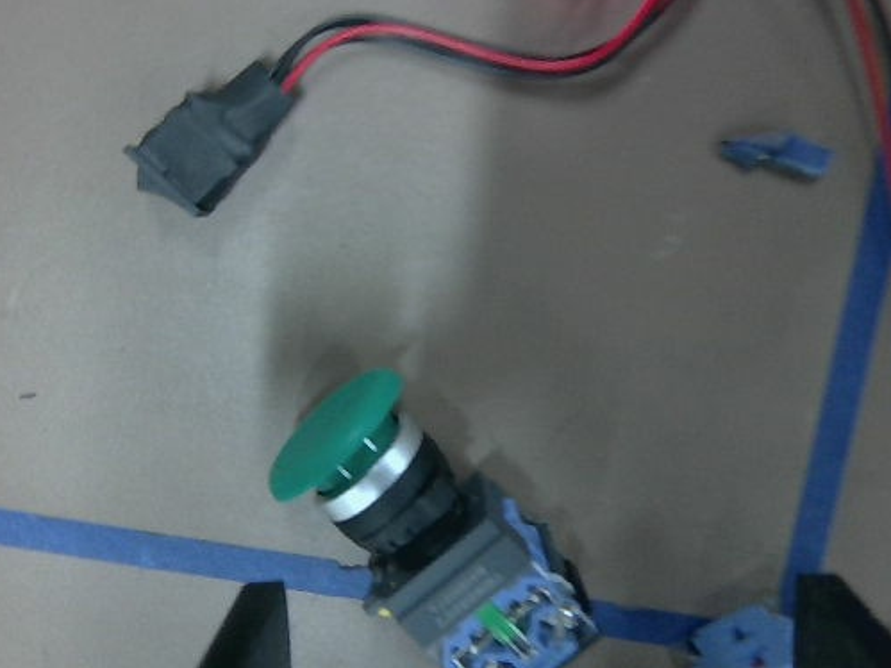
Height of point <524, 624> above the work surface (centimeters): 2.7
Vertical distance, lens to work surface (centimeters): 20.3
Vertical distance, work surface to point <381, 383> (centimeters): 2.2
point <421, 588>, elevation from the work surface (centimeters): 2.9
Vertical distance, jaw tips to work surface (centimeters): 5.5
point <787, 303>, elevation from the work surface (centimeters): 0.0
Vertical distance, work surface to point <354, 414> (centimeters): 2.9
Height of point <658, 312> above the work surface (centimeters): 0.0
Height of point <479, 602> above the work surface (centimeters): 2.9
